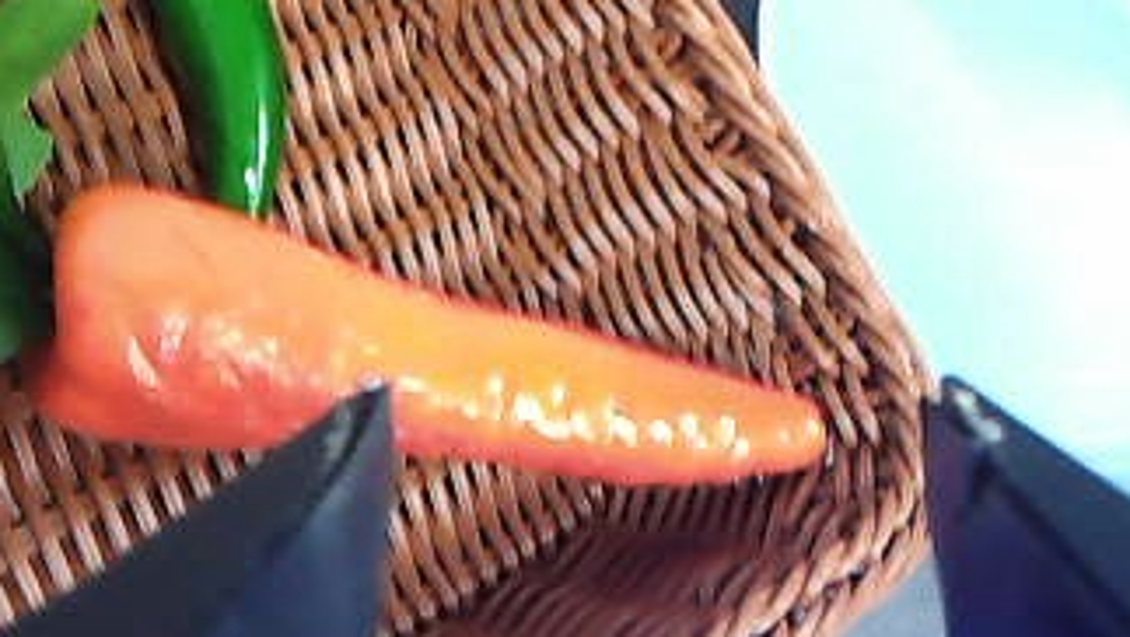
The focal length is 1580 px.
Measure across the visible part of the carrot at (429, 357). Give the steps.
Actual size: about 13.7 cm
Edge pixels: (57, 303), (815, 414)
Apparent size = sqrt((815 - 57)^2 + (414 - 303)^2) = 766 px
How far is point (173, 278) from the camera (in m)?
0.25
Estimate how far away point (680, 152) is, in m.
0.31
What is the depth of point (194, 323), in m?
0.25
